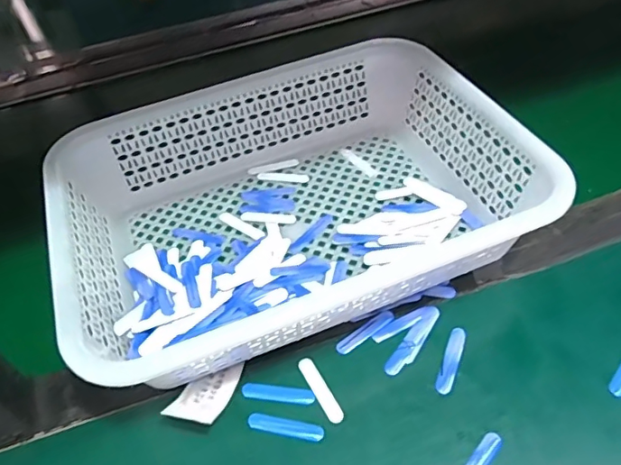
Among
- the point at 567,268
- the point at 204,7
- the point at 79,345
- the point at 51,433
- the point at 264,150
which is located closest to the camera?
the point at 79,345

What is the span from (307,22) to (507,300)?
0.50 metres

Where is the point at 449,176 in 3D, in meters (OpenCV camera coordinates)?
(0.128, -0.052, 0.482)

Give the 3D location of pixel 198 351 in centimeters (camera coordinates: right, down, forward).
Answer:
(-7.7, 8.1, 35.1)

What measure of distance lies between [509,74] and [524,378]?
1215 mm

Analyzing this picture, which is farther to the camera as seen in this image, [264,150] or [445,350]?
[264,150]

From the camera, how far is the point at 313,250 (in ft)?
1.46

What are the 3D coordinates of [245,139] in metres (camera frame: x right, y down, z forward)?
(-0.064, -0.092, 0.511)

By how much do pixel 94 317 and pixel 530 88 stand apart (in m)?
1.33

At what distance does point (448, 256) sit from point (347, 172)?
15.2 centimetres

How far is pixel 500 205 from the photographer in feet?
1.41

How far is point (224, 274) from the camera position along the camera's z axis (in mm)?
425

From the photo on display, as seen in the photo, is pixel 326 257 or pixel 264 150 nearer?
pixel 326 257

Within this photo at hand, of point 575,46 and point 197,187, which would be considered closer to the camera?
point 197,187

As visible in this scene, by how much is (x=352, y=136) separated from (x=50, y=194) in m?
0.29

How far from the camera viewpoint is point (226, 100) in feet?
1.59

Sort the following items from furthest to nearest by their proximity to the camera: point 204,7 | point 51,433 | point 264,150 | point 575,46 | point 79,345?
1. point 204,7
2. point 575,46
3. point 264,150
4. point 51,433
5. point 79,345

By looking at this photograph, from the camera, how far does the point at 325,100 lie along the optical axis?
51.9 centimetres

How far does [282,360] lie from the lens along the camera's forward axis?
14.98 inches

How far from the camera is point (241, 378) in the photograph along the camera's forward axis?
14.59 inches

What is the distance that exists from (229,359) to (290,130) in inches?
9.81

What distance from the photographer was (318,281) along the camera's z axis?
418mm

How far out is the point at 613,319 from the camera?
39.0 cm
